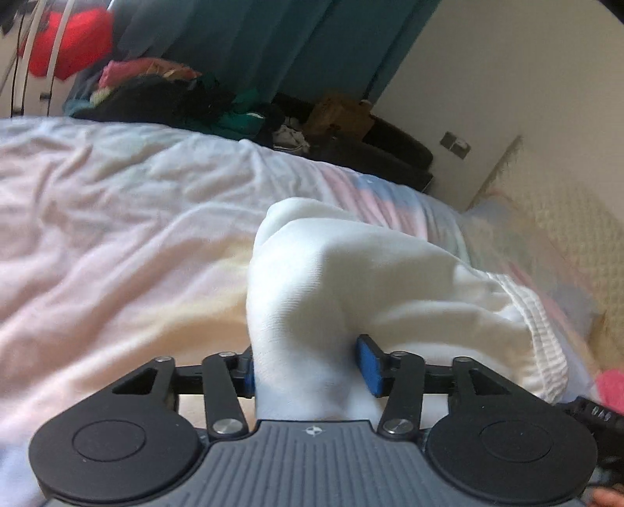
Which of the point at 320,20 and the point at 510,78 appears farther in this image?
the point at 320,20

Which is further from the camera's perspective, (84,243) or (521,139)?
(521,139)

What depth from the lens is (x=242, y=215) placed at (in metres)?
0.26

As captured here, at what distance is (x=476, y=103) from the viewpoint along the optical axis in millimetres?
1100

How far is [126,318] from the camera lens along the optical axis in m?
0.14

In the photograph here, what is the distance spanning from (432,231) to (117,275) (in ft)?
1.59

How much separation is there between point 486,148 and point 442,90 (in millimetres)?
446

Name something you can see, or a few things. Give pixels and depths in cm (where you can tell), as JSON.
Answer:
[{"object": "pastel rumpled bedspread", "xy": [117, 233], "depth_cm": 17.4}, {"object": "white garment", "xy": [332, 273]}, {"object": "red bag", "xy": [70, 43]}, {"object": "socket", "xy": [453, 144], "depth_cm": 123.2}]

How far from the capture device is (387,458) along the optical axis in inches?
1.96

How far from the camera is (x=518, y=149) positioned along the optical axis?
91.1 centimetres

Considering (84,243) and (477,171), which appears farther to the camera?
(477,171)

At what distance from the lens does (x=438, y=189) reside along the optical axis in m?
1.31

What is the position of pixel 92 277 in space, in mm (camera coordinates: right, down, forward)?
(-136, 6, 140)

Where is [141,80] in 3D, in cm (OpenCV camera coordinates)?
(-49.5, -53.5, 59.0)

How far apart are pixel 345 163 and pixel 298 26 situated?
85.5 cm

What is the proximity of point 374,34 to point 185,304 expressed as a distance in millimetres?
1830

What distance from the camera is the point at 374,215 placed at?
1.332 ft

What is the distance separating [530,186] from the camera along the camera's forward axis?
89.0cm
